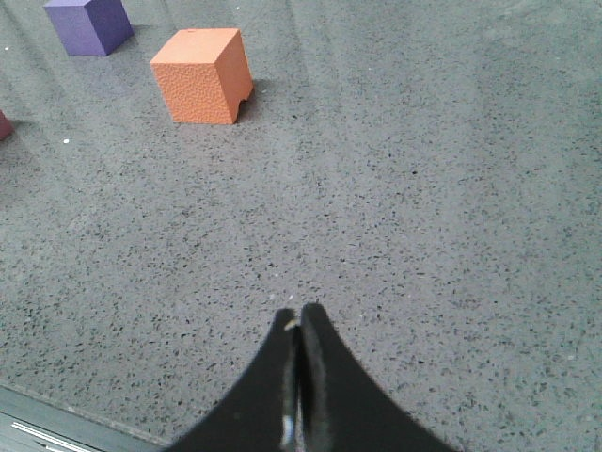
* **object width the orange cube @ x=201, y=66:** 83 millimetres
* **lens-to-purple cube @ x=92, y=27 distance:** 533 millimetres
